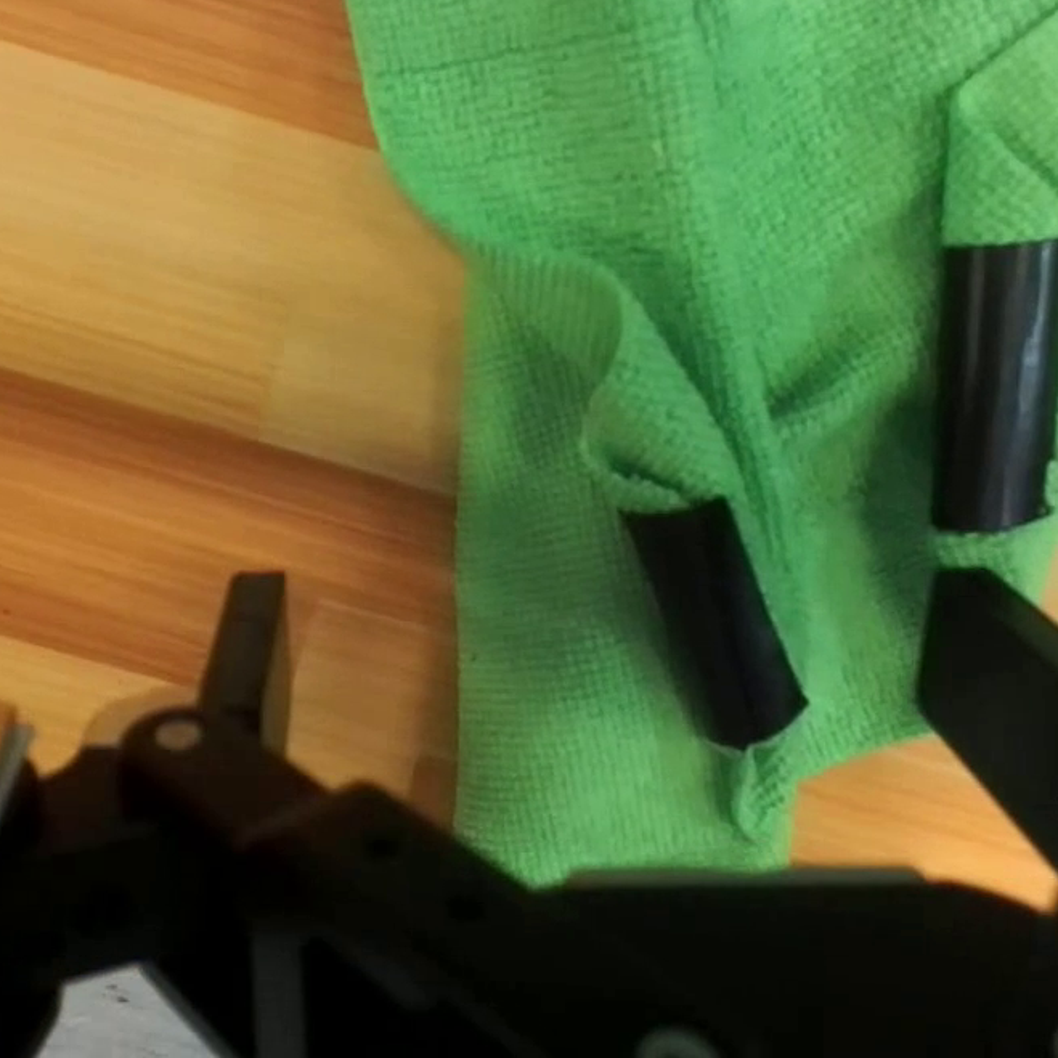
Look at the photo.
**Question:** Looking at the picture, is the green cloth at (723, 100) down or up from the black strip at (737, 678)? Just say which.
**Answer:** up

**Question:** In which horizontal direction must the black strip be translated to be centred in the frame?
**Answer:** left

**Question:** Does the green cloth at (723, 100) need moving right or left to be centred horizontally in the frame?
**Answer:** left

